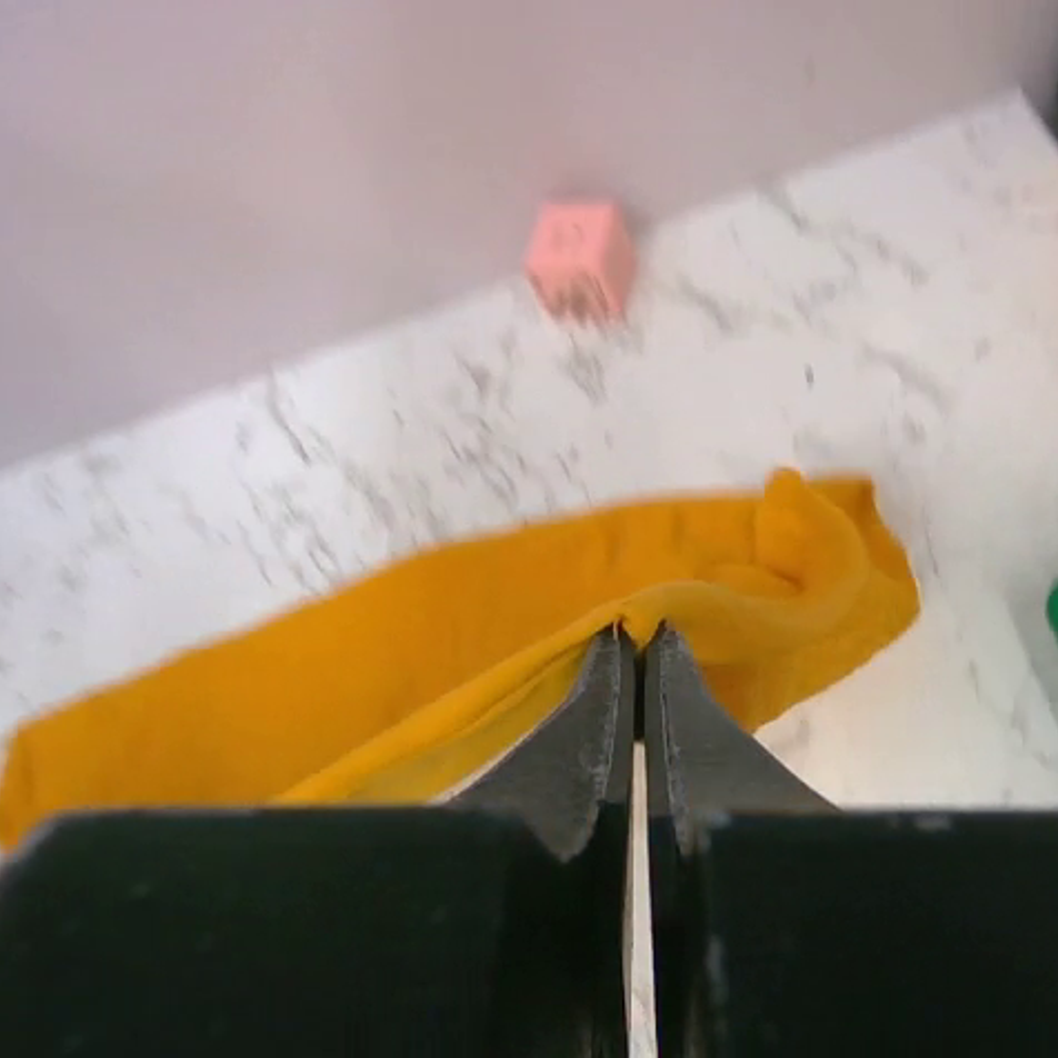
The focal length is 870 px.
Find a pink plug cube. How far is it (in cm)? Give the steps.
Location: (581, 263)
Endpoints: (580, 203), (580, 318)
Size in pixels = 318 - 203 = 115 px
Real size ≈ 7.9 cm
Depth = focal length * real size / size in pixels = 870 * 7.9 / 115 = 59.8 cm
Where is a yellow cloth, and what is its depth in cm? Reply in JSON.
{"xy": [378, 692], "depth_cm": 54.9}
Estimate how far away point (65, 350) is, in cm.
63.0
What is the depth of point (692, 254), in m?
0.645
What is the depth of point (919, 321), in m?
0.578
